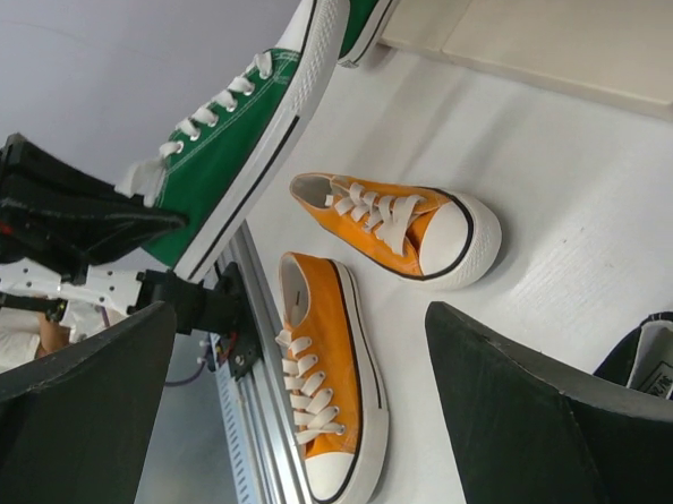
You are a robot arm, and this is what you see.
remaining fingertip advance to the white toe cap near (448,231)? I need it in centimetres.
The white toe cap near (448,231): 15.2 cm.
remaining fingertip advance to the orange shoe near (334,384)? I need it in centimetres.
The orange shoe near (334,384): 8.6 cm.
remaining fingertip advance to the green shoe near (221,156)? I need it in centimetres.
The green shoe near (221,156): 18.1 cm.
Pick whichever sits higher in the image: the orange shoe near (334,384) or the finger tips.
In the image, the finger tips appear higher than the orange shoe near (334,384).
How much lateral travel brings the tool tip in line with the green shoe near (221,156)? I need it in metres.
Close to 0.061 m to the left.
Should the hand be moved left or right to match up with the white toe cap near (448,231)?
Looks like right.
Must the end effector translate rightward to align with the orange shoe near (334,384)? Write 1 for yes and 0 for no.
1
